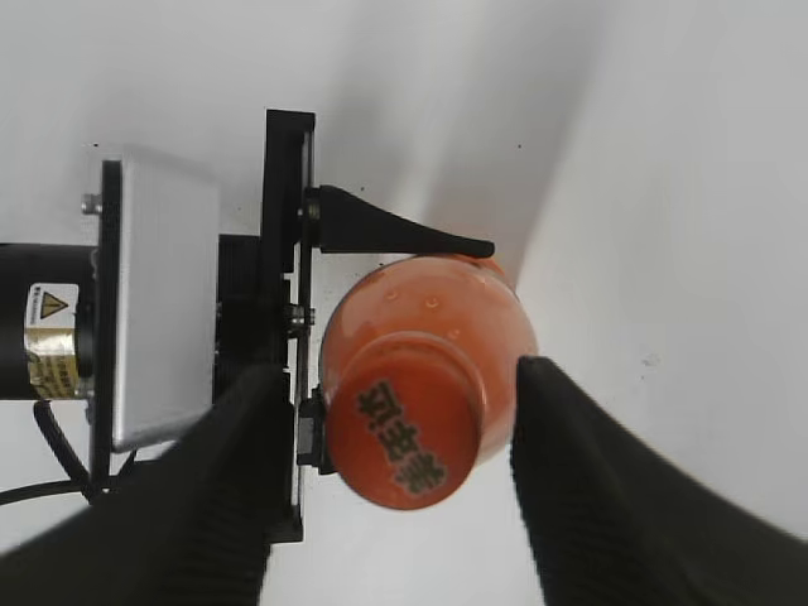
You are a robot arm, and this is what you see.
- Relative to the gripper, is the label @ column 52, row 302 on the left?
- yes
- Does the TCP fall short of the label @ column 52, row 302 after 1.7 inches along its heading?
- yes
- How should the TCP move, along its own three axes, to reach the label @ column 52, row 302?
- 4.6 inches left, then 0.8 inches down, then 3.7 inches forward
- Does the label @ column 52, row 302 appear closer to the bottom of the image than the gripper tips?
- no
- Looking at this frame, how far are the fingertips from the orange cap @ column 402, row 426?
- around 0.2 inches
